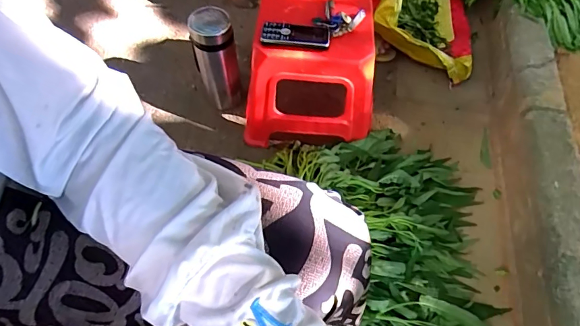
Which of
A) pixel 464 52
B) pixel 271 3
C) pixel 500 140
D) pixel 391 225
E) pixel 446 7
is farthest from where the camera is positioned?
pixel 446 7

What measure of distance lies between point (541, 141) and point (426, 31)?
1.524 ft

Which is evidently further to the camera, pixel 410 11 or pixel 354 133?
pixel 410 11

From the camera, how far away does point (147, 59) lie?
108.2 centimetres

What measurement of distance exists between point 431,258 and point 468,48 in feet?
1.937

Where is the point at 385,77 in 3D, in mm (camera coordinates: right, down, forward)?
(243, -219, 1023)

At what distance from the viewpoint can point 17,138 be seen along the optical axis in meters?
0.267

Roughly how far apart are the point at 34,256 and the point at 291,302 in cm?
21.1

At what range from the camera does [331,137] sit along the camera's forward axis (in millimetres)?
856

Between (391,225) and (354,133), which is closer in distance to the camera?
(391,225)

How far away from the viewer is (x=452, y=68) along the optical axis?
970 mm

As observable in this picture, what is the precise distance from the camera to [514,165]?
31.64 inches

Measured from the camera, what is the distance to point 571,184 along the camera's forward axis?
70.8 cm

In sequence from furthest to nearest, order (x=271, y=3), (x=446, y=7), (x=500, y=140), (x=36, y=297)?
(x=446, y=7) → (x=500, y=140) → (x=271, y=3) → (x=36, y=297)

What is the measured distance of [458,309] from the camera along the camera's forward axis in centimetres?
70.5

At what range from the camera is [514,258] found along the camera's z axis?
2.527 feet

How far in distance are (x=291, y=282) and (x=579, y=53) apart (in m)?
1.076

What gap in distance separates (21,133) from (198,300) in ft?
0.493

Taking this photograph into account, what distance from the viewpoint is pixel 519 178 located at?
30.37 inches

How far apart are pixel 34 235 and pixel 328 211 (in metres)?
0.226

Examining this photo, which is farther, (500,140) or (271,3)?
(500,140)

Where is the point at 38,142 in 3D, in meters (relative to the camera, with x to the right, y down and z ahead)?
(-0.153, -0.013, 0.262)

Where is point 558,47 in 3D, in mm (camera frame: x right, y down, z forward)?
(670, -289, 974)
